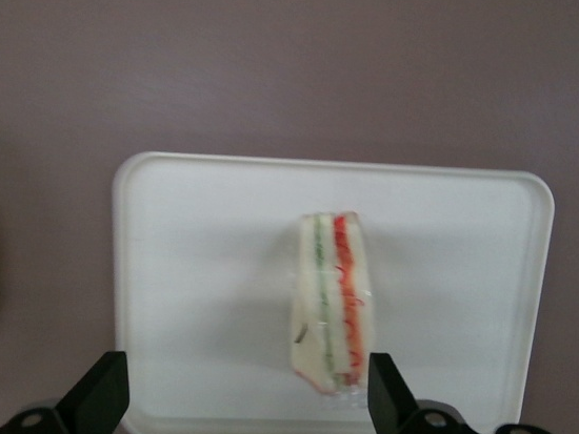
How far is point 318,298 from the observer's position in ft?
0.981

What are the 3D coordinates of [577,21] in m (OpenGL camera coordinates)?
(0.240, 0.164, -0.349)

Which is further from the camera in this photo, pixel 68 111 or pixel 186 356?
pixel 186 356

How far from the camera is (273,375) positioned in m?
0.376

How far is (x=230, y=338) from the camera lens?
36.9 cm

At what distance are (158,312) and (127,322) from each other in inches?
1.14

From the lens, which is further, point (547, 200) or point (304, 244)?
point (547, 200)

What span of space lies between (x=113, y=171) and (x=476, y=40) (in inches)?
12.79

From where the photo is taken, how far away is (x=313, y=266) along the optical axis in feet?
1.042

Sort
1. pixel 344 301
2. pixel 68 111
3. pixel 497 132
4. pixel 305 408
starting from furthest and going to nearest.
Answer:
pixel 305 408
pixel 497 132
pixel 68 111
pixel 344 301

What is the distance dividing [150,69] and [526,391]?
455mm

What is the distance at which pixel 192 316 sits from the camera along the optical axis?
0.364 meters

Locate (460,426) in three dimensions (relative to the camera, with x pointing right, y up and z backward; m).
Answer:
(0.043, -0.053, -0.102)

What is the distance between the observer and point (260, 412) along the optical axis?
1.249 ft

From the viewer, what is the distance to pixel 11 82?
12.95 inches

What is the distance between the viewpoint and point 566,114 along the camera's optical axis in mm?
359

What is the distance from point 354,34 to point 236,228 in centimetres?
19.0
